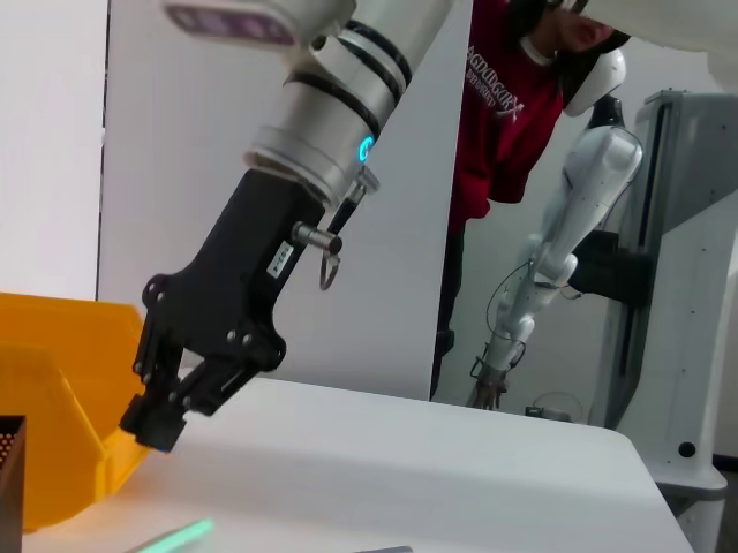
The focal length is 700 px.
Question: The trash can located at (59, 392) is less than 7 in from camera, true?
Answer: no

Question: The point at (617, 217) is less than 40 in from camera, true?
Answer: no

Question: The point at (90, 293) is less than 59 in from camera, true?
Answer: yes

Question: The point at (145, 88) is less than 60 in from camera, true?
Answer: yes

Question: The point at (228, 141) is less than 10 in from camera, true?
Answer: no

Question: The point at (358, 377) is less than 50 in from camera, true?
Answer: yes

